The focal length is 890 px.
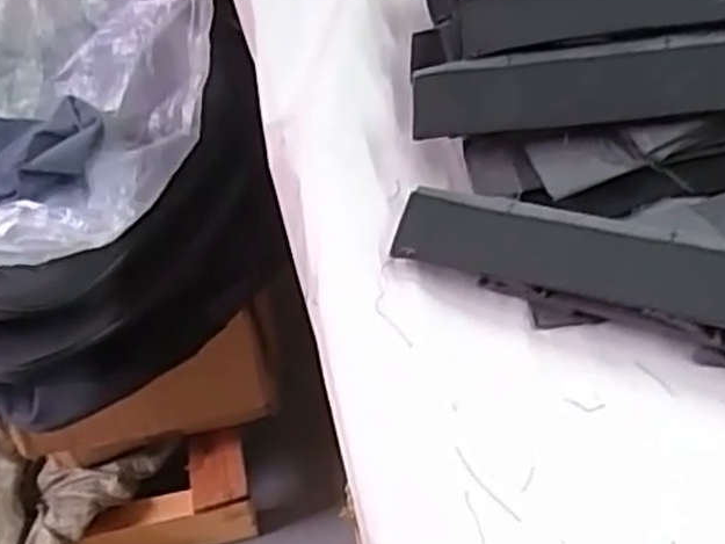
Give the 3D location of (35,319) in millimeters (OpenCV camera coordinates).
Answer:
(-312, 45, 844)

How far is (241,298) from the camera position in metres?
0.92

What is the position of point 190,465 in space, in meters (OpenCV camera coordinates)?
(-0.214, 0.241, 1.109)

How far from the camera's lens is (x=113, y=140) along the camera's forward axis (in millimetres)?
939

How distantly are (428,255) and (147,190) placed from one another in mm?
490

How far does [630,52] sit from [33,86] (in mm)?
760

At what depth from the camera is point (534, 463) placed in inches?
15.21

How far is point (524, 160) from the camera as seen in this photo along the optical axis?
475 millimetres

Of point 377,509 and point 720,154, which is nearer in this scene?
point 377,509

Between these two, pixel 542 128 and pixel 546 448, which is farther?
pixel 542 128

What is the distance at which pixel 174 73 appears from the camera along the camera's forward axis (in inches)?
37.27

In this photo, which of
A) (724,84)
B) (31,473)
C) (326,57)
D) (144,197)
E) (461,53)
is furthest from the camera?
(31,473)

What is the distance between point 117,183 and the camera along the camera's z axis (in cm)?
85.3

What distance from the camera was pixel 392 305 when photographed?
44.7 centimetres

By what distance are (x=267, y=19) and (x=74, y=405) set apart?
1.519ft

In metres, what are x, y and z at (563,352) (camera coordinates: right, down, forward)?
(0.096, 0.038, 0.424)

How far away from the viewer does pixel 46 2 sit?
1030mm

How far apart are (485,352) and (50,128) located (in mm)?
665

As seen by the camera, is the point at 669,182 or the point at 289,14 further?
the point at 289,14

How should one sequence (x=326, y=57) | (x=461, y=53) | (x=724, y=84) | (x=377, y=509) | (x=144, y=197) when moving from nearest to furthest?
(x=377, y=509) → (x=724, y=84) → (x=461, y=53) → (x=326, y=57) → (x=144, y=197)

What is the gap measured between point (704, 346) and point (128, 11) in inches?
30.24

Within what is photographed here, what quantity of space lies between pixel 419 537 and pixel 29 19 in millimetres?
887

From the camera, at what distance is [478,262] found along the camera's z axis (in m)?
0.45
